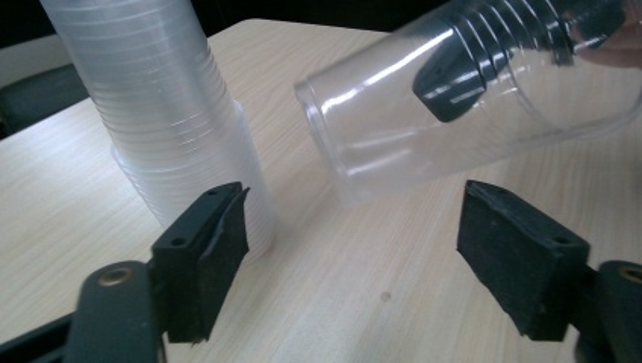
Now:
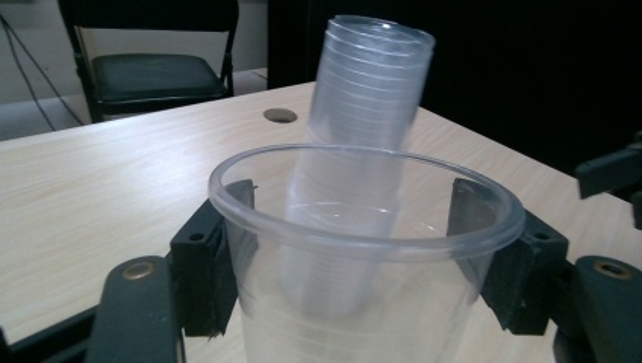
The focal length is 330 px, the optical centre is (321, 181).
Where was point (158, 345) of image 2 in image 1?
on the gripper
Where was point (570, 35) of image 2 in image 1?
out of view
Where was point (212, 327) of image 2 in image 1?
on the gripper
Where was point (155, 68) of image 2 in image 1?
[61, 83]
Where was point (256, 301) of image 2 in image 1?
moved
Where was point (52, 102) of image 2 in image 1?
out of view
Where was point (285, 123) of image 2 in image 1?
hidden
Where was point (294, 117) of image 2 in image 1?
hidden
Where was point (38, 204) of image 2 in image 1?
out of view
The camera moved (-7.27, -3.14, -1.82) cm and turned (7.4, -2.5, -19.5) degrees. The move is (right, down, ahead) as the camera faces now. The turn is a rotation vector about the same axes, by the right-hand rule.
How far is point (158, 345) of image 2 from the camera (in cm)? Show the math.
Same point in image 1: it moves with the camera, so can't triangulate
Depth by eye ~ 4.8 cm
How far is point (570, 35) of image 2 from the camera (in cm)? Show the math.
Same point in image 1: out of view, so can't triangulate
Depth by eye ~ 70.3 cm
